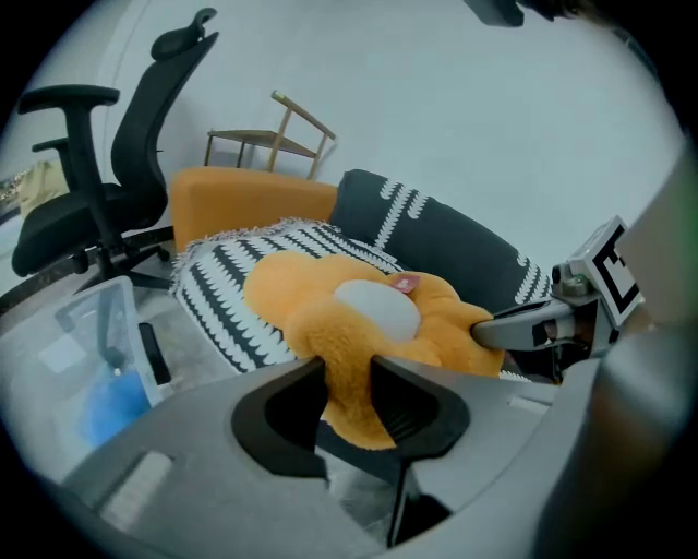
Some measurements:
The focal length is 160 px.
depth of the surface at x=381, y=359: 88 mm
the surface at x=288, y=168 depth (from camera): 772 mm
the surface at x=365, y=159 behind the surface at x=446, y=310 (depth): 457 mm
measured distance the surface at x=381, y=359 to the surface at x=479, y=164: 732 mm
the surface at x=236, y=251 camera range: 304 mm
